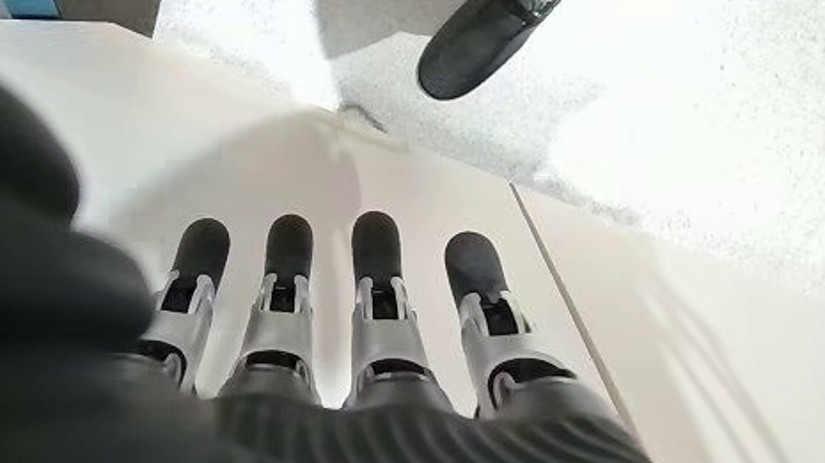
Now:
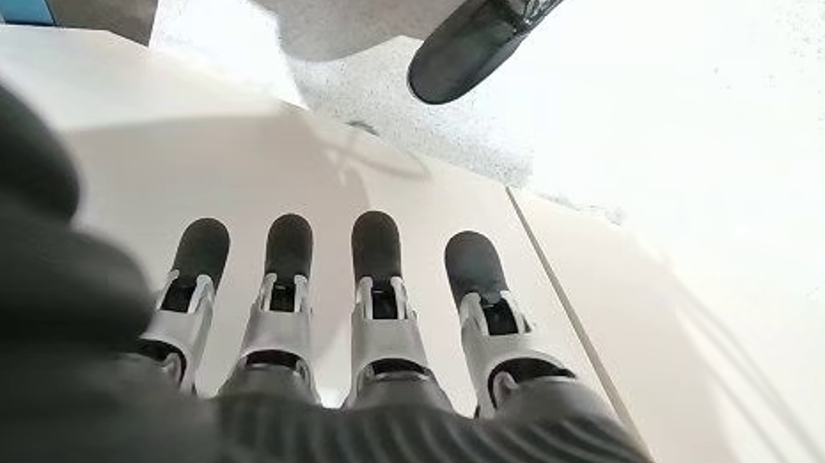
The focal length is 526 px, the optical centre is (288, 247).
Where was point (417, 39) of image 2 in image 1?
[424, 34]
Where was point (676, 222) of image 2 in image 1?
[678, 218]
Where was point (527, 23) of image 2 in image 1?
[536, 16]
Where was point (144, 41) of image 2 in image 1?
[148, 33]
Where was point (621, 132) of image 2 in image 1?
[626, 128]
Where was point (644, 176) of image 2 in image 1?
[647, 172]
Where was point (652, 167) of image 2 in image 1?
[655, 164]
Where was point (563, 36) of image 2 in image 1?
[570, 31]
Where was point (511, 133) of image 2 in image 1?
[516, 128]
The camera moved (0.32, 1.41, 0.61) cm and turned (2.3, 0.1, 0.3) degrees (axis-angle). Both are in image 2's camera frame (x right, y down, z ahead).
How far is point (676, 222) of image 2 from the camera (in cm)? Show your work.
Same point in image 1: (678, 218)
Lens distortion: small
Corrected for the turn = (678, 218) rotated by (-2.3, -0.1, -0.3) degrees = (676, 237)
Disparity in y = 237 - 222 = 15 px
Pixels from centre = 237 - 247 = -10 px
Depth = (focal length × move down - pixels from centre × move ahead) / disparity = (526 × 1.41 - (-10) × 0.61) / 15 = (741.66 - (-6.1)) / 15 = 747.76 / 15 = 49.9 cm
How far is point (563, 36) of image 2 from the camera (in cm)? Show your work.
Same point in image 1: (570, 31)
Lens distortion: small
Corrected for the turn = (570, 31) rotated by (-2.3, -0.1, -0.3) degrees = (563, 54)
Disparity in y = 54 - 36 = 18 px
Pixels from centre = 54 - 247 = -193 px
Depth = (focal length × move down - pixels from centre × move ahead) / disparity = (526 × 1.41 - (-193) × 0.61) / 18 = (741.66 - (-117.73)) / 18 = 859.39 / 18 = 47.7 cm
